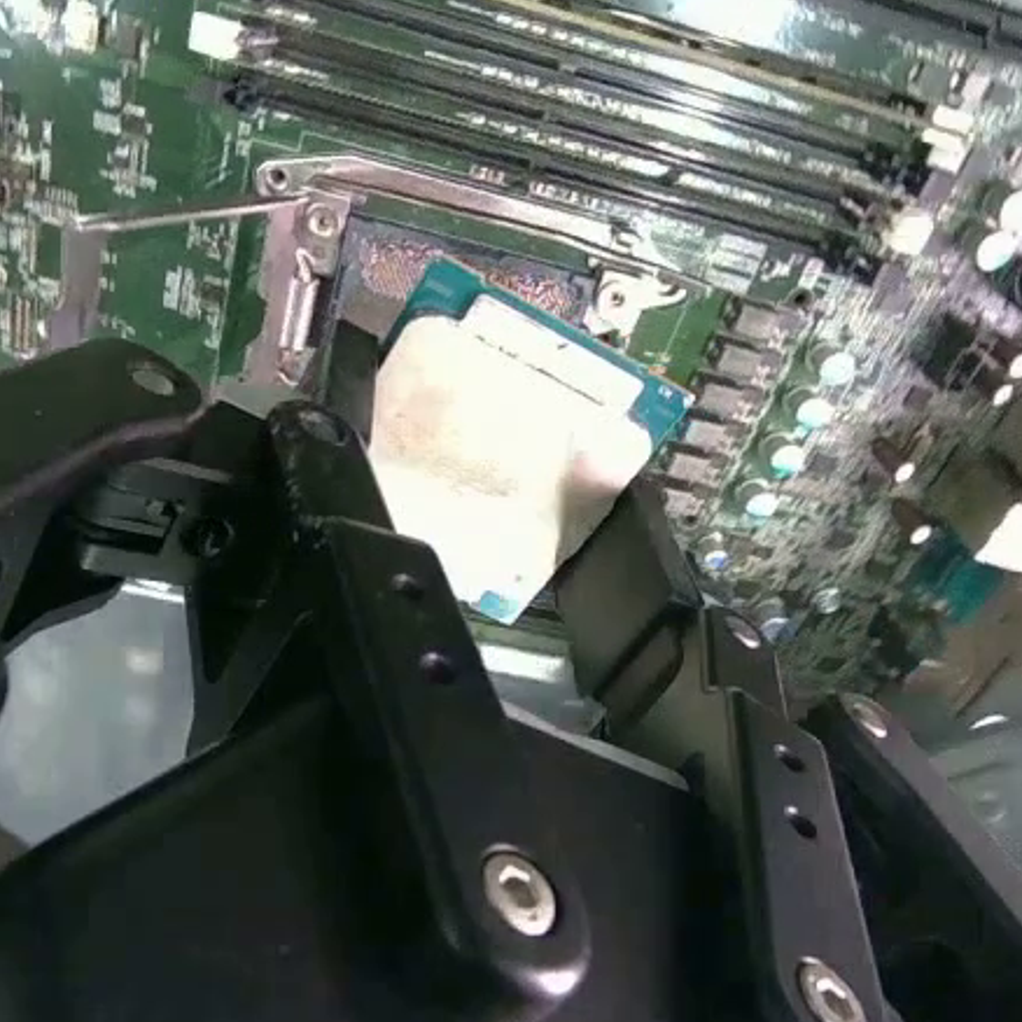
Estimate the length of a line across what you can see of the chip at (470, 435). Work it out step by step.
Physical size ≈ 4.4 cm
Endpoints: (377, 378), (604, 516)
Apparent size = √((604 − 377)² + (516 − 378)²) = 266 px
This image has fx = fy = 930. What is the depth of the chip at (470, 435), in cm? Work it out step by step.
Depth = focal length × physical size / apparent size = 930 × 4.4 / 266 = 15.4 cm
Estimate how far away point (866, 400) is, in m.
0.23
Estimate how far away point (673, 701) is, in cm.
11.6
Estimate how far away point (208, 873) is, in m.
0.06
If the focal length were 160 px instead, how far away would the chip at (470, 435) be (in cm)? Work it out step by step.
Depth = focal length × physical size / apparent size = 160 × 4.4 / 266 = 2.6 cm
